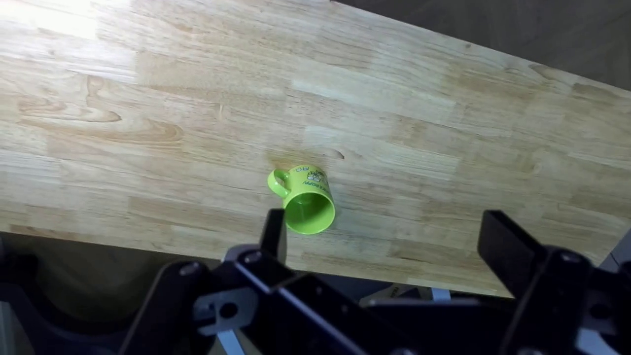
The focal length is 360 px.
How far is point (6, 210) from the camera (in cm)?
63.2
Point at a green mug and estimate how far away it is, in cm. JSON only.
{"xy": [303, 190], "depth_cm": 57.1}
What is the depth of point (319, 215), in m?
0.634
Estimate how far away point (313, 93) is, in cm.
58.7
